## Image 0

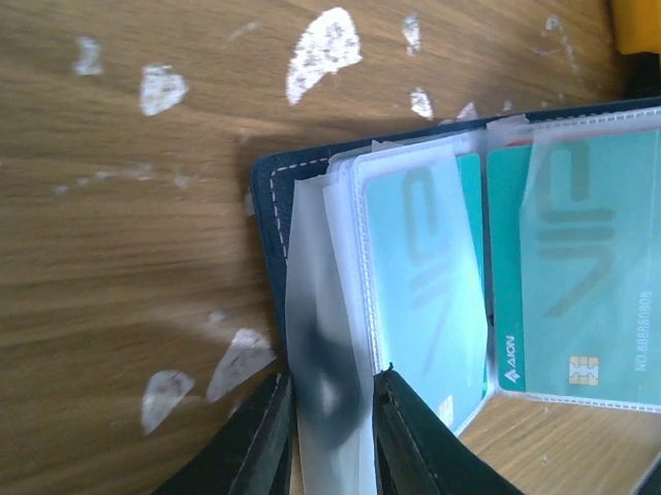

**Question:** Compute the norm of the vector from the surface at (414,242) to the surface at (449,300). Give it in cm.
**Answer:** approximately 2.5 cm

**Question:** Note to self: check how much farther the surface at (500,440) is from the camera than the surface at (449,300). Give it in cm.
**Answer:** approximately 5.8 cm

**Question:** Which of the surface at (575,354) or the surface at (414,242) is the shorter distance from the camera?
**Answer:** the surface at (414,242)

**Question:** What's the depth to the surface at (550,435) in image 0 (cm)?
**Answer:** approximately 20.7 cm

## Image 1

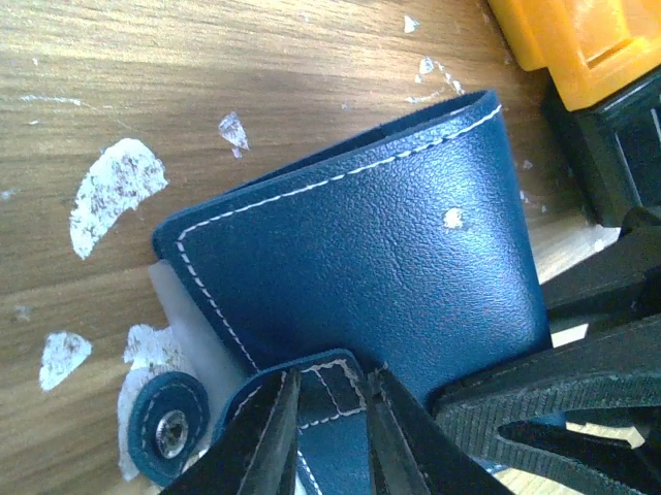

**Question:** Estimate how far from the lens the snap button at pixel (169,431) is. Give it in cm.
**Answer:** approximately 9.3 cm

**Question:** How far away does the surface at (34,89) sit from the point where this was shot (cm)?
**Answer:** approximately 7.7 cm

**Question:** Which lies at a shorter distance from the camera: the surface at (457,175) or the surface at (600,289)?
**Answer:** the surface at (457,175)

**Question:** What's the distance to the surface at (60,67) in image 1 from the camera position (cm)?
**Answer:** approximately 8.0 cm

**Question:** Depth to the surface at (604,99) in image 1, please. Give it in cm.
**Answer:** approximately 15.9 cm

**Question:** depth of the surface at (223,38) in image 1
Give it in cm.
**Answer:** approximately 10.0 cm

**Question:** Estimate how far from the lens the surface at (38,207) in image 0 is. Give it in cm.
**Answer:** approximately 6.4 cm

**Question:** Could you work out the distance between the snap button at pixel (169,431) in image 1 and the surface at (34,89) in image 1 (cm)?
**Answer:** approximately 7.7 cm

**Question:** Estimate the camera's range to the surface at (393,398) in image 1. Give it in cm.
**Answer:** approximately 7.6 cm

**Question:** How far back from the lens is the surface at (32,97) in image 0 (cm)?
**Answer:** approximately 6.2 cm

